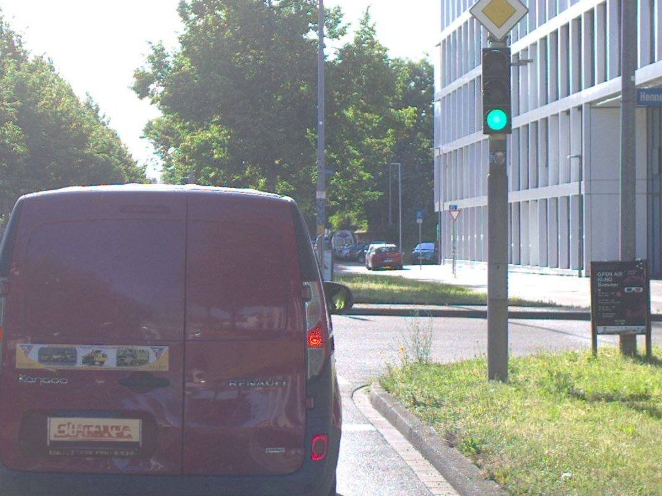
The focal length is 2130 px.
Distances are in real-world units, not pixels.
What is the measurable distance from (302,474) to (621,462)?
408cm

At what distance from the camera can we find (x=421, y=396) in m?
18.3

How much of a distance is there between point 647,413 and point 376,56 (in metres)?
46.7

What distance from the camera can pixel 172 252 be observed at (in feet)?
31.2

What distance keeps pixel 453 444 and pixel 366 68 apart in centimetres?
4841

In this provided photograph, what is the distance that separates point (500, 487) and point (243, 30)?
51.1m

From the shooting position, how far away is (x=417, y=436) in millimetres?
16368

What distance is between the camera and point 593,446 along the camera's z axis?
1394cm

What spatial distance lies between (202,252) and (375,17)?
5737 centimetres

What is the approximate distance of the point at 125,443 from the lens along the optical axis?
9.58m

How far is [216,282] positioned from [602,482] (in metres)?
3.54

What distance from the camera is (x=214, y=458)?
9.48m

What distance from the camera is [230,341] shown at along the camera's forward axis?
950 centimetres

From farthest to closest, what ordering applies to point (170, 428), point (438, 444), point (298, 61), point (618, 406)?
point (298, 61)
point (618, 406)
point (438, 444)
point (170, 428)

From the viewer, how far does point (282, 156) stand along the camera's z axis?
65.9 m

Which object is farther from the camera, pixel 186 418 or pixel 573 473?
pixel 573 473

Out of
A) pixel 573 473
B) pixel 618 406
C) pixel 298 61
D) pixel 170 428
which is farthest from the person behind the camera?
pixel 298 61

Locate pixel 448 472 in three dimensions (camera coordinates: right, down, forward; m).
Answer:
(0.77, 1.46, 14.03)

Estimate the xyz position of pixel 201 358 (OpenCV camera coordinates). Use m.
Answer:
(-0.58, 0.49, 9.49)

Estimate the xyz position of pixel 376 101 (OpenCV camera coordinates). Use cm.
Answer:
(141, -445, 6527)

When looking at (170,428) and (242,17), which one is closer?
(170,428)

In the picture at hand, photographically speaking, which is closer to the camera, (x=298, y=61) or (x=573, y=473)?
(x=573, y=473)

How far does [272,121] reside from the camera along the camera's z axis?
204ft
